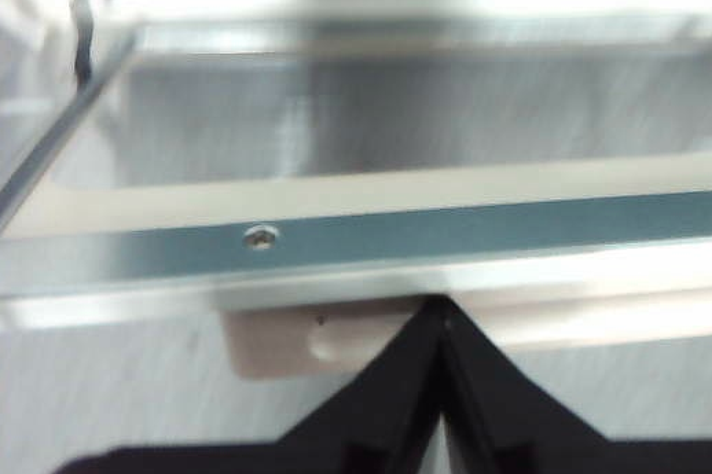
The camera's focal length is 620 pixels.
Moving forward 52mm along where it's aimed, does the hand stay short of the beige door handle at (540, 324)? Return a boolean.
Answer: False
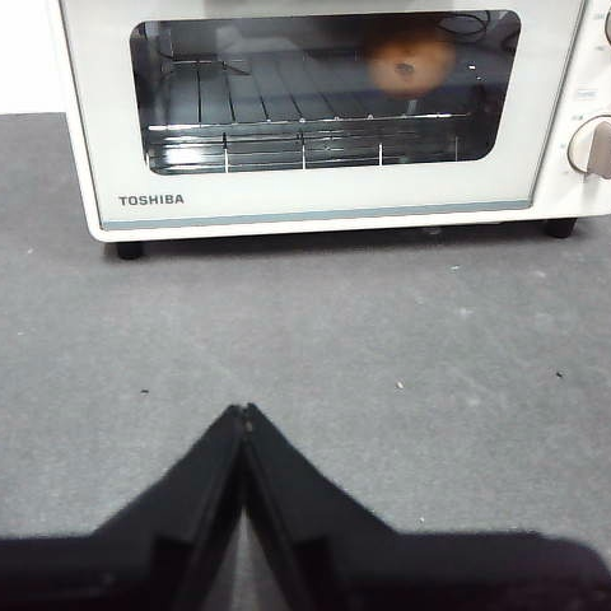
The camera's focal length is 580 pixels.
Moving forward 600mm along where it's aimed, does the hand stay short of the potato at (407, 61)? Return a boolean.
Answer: False
